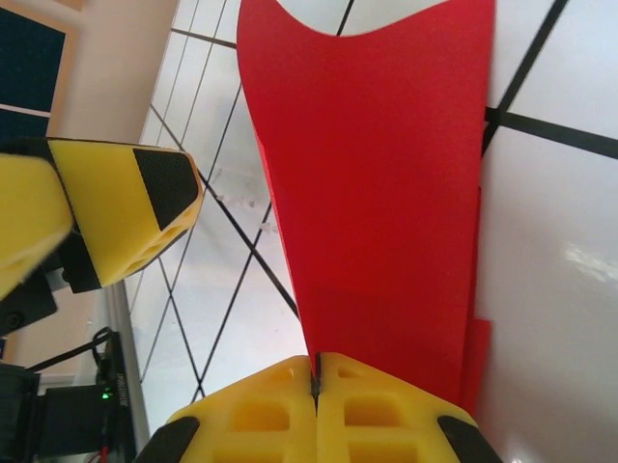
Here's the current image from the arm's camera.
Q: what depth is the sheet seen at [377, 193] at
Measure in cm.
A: I'd estimate 12.8 centimeters.
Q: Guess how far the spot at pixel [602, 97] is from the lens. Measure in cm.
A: 8.7 centimeters from the camera.
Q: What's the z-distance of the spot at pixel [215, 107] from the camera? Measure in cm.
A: Close to 30.0 centimeters.
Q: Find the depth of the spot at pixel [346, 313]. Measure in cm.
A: Estimated at 12.7 centimeters.
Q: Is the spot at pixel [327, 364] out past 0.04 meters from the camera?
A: yes
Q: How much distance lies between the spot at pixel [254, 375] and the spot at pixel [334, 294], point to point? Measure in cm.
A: It's about 5.7 centimeters.
